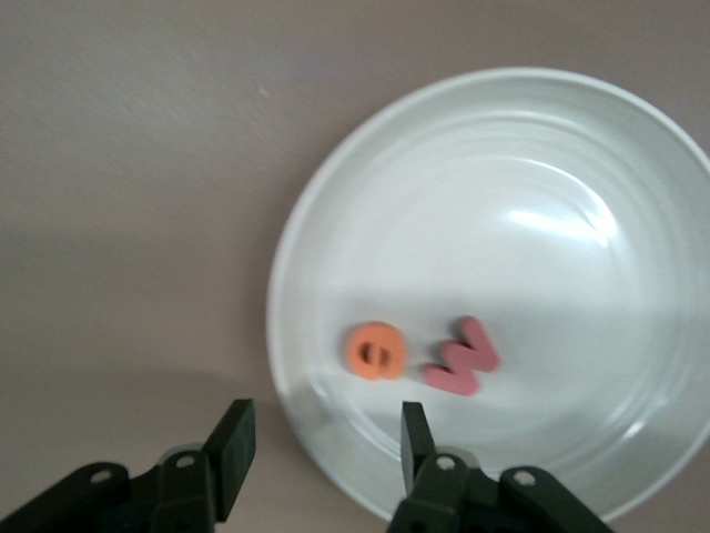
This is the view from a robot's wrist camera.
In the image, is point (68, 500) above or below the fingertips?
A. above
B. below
B

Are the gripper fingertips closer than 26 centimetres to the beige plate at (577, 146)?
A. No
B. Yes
B

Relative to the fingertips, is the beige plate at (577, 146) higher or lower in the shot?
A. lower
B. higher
B

